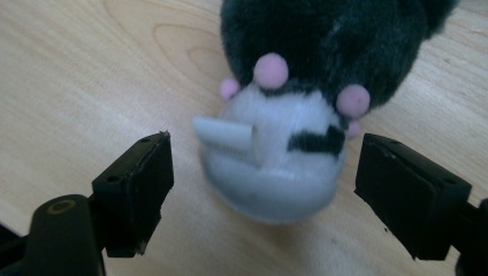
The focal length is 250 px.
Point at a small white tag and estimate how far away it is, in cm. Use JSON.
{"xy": [228, 136], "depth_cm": 6.5}
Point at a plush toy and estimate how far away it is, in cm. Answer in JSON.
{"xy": [320, 54], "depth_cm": 7.4}
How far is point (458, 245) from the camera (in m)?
0.063
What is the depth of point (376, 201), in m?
0.085
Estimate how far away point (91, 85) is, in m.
0.131
